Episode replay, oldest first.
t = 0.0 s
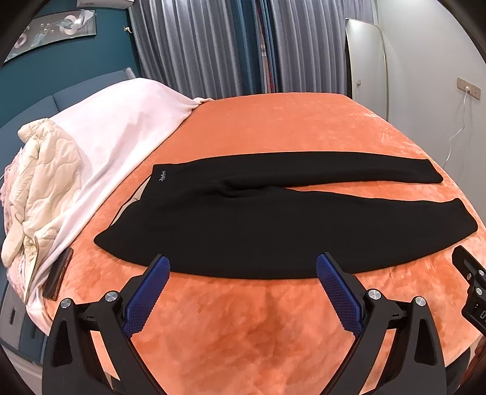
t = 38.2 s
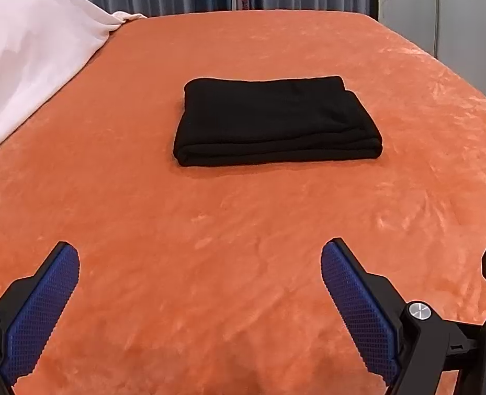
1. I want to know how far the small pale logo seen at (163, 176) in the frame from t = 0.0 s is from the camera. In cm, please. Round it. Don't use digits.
Forty-nine centimetres
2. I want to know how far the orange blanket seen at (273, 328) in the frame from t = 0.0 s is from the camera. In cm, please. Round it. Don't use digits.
Nineteen centimetres
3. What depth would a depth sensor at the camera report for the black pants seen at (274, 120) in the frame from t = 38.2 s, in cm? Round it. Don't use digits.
Fifty centimetres
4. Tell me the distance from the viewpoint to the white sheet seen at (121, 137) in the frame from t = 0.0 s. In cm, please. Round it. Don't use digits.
Fifty-five centimetres
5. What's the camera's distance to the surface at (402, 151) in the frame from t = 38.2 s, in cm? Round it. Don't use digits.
Fifty centimetres
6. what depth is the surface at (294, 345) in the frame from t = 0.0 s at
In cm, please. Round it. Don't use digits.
Seventeen centimetres
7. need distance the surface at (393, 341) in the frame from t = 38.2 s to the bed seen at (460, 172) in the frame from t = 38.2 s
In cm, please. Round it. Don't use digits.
Fifty-one centimetres
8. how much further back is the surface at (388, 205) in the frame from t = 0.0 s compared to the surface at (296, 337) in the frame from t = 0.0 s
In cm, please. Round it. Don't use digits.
Thirteen centimetres
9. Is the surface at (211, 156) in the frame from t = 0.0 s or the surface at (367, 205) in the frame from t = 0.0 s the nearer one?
The surface at (367, 205) in the frame from t = 0.0 s
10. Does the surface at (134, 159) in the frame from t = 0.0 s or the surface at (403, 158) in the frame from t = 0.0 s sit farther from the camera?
The surface at (134, 159) in the frame from t = 0.0 s
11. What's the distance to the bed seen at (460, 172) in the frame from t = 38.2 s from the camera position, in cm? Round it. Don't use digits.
Forty-six centimetres
